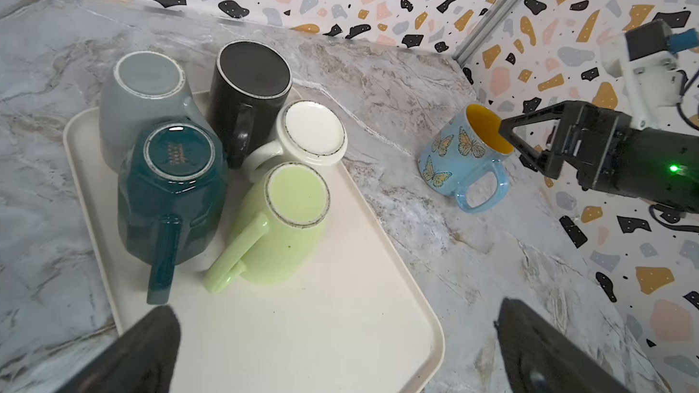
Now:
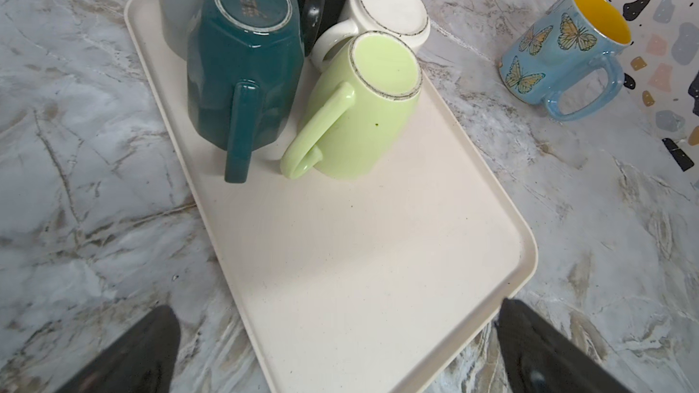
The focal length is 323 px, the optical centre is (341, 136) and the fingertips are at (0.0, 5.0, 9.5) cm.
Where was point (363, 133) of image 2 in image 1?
[279, 252]
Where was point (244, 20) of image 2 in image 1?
[169, 170]
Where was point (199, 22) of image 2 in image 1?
[128, 170]
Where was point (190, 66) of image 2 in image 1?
[119, 200]
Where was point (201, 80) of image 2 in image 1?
[128, 216]
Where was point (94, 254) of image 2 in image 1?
[1, 391]
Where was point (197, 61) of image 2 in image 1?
[125, 199]
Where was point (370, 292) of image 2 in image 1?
out of view
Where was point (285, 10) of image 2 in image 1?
[208, 156]
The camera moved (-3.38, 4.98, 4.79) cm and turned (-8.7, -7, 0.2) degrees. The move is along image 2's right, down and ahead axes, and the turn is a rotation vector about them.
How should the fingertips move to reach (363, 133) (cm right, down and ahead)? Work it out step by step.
Same point in image 1: (279, 252)
Lens distortion: small, but non-square pixels can throw off triangulation
Depth ≈ 23.2 cm
Right of the camera = (x - centre x) * depth / focal length = (363 - 341) * 23.2 / 323 = 1.6 cm
Down from the camera = (y - centre y) * depth / focal length = (133 - 136) * 23.2 / 323 = -0.2 cm
Offset = (right, down, depth) - fingertips = (1.6, -0.2, 23.2) - (0.0, 5.0, 9.5) = (1.6, -5.2, 13.7) cm
Between the fingers? no
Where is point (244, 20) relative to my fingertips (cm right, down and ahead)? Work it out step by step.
Same point in image 1: (169, 170)
Lens distortion: small, but non-square pixels can throw off triangulation
Depth ≈ 18.4 cm
Right of the camera ≈ -5.5 cm
Down from the camera ≈ -6.2 cm
Offset = (right, down, depth) - fingertips = (-5.5, -6.2, 18.4) - (0.0, 5.0, 9.5) = (-5.5, -11.2, 8.9) cm
Between the fingers? no
